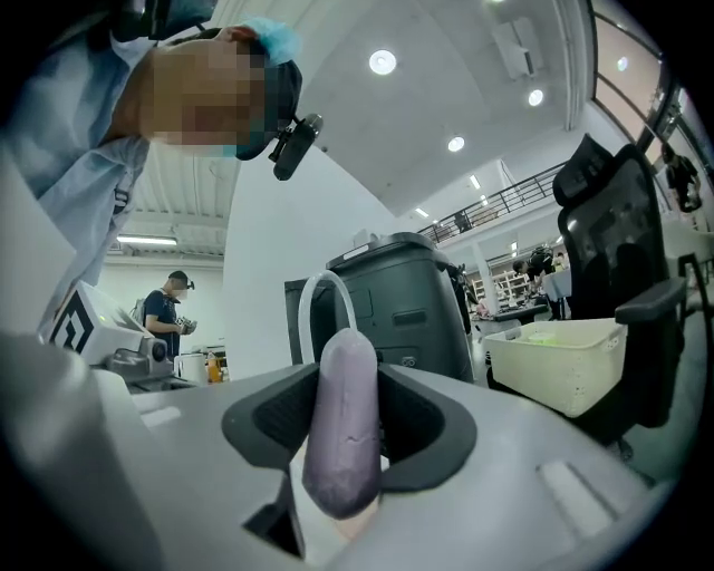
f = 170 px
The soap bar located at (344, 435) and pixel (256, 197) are 0.86 m apart.
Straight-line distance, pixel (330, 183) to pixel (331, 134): 2.67 m.
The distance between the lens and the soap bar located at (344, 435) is 0.07 m.
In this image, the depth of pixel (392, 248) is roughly 0.63 m.
